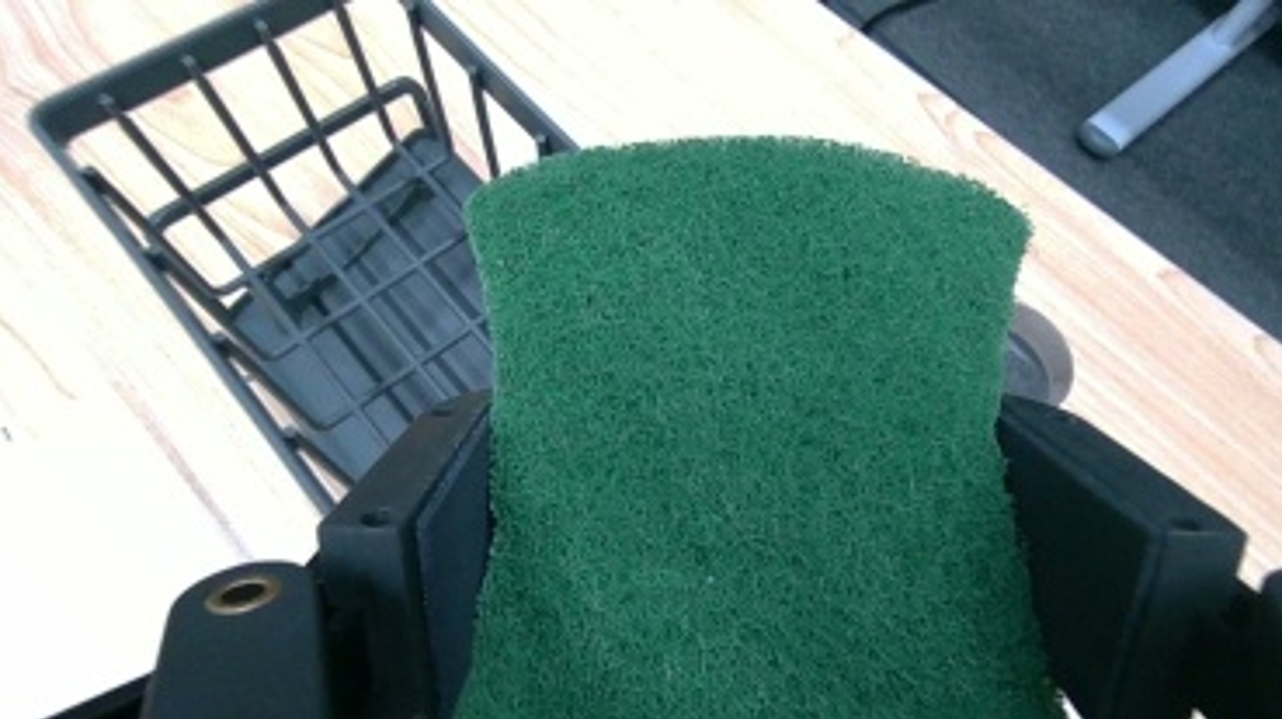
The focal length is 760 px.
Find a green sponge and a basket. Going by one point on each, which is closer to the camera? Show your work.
Green sponge: at (759, 668), depth ~ 7.7 cm
Basket: at (314, 286), depth ~ 23.8 cm
Compare the depths: 7.7 < 23.8
Answer: green sponge
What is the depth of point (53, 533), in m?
0.231
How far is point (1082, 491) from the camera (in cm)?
7.5
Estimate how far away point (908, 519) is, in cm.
8.0
